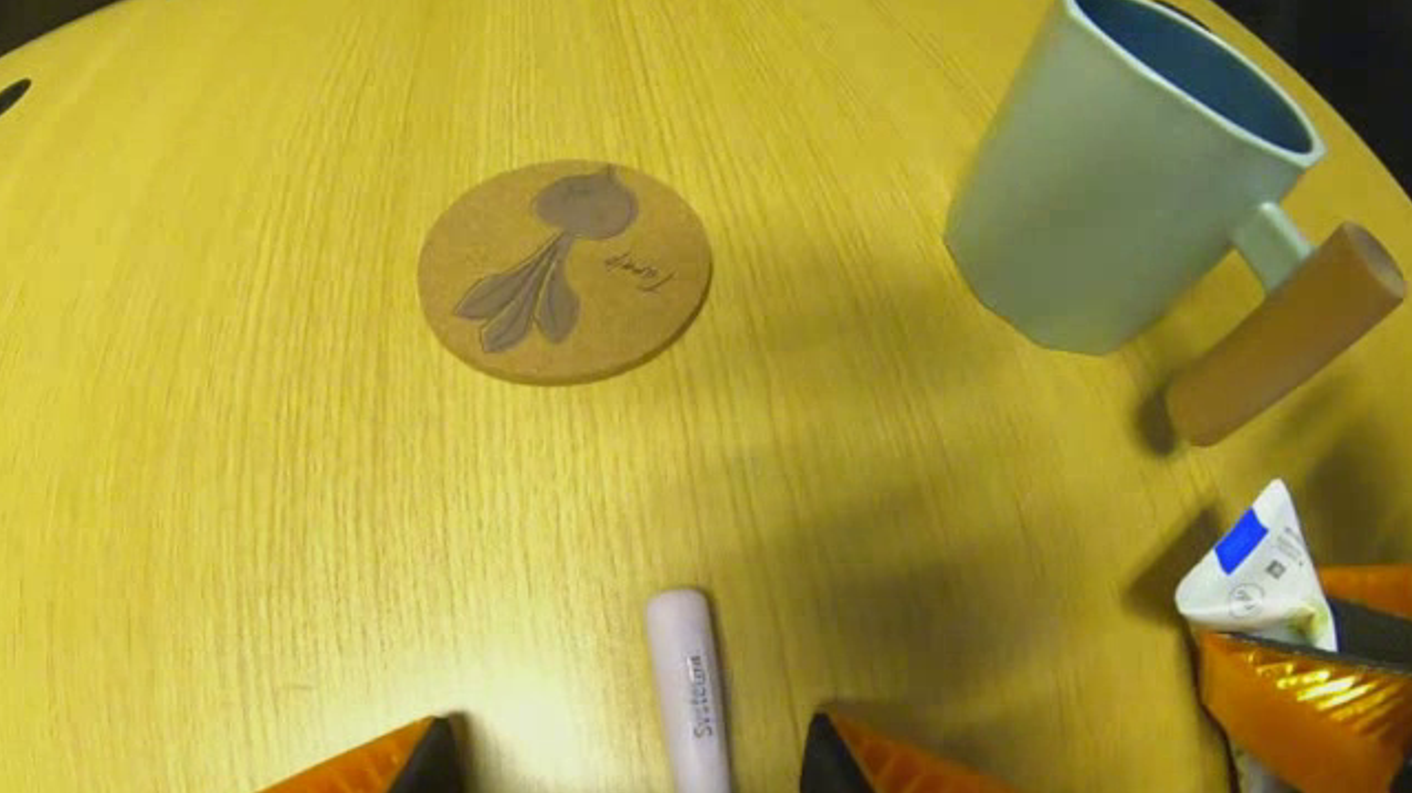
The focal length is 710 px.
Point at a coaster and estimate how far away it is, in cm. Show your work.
Location: (542, 314)
Edge pixels: (420, 271), (708, 271)
Span in the image = 708 - 420 = 288 px
Actual span: about 7.2 cm
Depth = focal length * actual span / span in the image = 710 * 7.2 / 288 = 17.8 cm
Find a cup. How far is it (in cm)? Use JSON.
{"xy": [1150, 144], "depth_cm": 9.6}
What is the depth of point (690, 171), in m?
0.188
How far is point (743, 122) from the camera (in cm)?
19.7
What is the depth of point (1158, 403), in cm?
15.9
